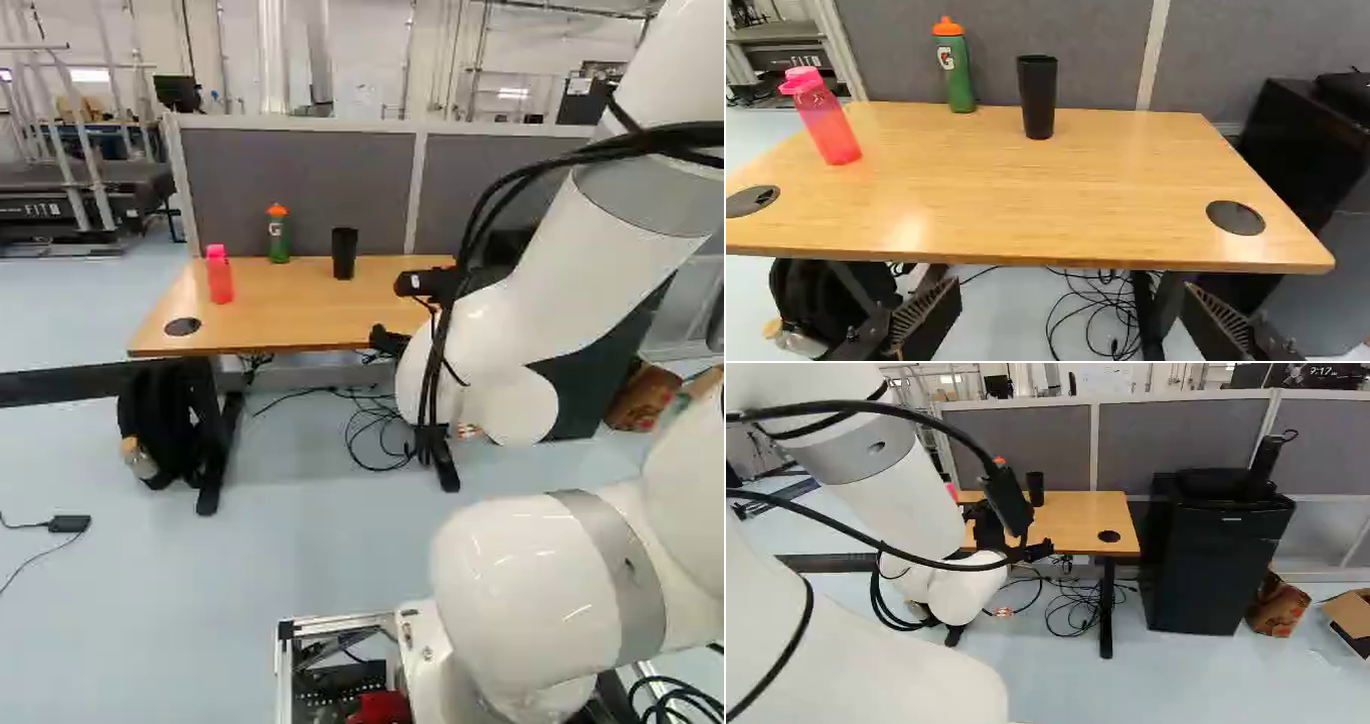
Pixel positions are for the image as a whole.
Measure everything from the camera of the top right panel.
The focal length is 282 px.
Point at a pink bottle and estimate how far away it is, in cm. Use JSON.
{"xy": [825, 118], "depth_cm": 50.1}
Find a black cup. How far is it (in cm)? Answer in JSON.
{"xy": [1037, 94], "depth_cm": 60.7}
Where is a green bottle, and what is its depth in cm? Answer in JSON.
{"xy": [955, 69], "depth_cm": 71.8}
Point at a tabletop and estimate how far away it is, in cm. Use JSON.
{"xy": [1083, 195], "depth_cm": 51.0}
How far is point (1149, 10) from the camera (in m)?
0.718
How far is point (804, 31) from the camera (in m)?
2.439
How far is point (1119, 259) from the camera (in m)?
0.397
